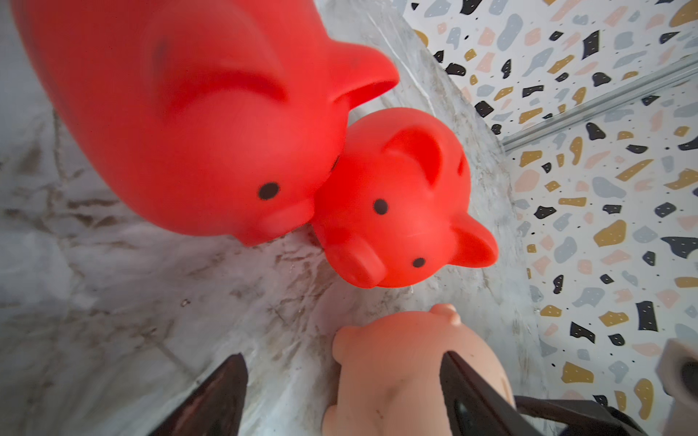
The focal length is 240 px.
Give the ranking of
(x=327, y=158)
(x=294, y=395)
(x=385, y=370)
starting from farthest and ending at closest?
(x=294, y=395) → (x=385, y=370) → (x=327, y=158)

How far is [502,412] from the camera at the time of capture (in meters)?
0.064

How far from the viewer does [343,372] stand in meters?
0.148

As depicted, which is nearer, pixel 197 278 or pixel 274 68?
pixel 274 68

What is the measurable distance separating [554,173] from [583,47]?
265mm

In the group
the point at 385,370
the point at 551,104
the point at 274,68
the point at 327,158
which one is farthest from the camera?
the point at 551,104

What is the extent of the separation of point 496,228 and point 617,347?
33.2 cm

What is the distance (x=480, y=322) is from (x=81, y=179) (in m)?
0.427

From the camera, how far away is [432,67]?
1.429 feet

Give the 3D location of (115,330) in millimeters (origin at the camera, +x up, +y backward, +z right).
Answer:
(-42, -107, -100)

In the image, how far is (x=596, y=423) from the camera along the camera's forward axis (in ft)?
0.547

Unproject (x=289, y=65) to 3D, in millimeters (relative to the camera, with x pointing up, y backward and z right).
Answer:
(43, -69, -15)

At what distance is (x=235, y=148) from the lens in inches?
2.65

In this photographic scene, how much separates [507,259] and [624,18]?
43.4cm

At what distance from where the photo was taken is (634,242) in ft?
1.674

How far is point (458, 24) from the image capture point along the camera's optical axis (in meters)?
0.433

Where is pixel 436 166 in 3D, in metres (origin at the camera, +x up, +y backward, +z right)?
(0.026, -0.112, 0.042)

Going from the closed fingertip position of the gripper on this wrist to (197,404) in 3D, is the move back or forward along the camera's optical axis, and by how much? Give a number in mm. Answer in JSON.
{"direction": "back", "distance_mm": 26}

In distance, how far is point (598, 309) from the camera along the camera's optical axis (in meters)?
0.525

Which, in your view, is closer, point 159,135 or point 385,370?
point 159,135

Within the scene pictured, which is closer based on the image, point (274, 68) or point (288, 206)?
point (274, 68)

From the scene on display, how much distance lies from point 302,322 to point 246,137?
5.12 inches

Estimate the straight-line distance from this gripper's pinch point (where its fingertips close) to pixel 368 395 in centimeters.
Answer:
4.3

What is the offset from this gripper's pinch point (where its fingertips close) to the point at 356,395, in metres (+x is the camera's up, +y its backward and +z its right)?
(-0.033, -0.034, 0.006)

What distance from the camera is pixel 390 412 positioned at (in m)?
0.113

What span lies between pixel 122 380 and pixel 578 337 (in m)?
0.764

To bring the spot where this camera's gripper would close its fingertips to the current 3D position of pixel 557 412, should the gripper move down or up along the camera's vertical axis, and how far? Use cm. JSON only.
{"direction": "down", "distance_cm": 7.2}
